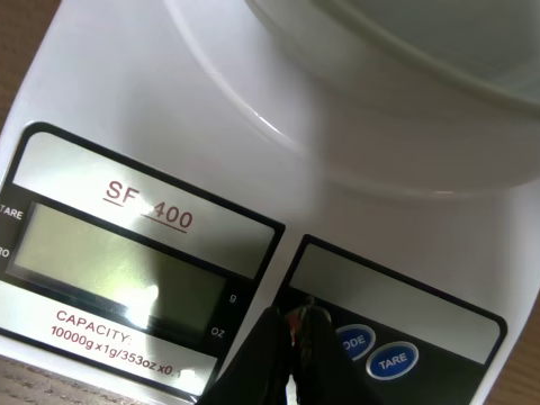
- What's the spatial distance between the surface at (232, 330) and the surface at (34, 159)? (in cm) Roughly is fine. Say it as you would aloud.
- Seven centimetres.
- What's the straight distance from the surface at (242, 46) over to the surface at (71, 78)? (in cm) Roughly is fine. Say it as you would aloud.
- Four centimetres.
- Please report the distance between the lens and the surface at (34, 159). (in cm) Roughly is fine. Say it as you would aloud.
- Nine centimetres.
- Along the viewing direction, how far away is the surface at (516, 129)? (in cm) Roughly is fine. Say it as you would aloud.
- Ten centimetres.
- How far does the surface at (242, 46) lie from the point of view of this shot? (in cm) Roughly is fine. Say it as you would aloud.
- Nine centimetres.
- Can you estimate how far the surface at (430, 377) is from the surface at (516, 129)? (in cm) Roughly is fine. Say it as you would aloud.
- Eight centimetres.
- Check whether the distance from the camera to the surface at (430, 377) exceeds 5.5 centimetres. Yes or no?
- Yes.
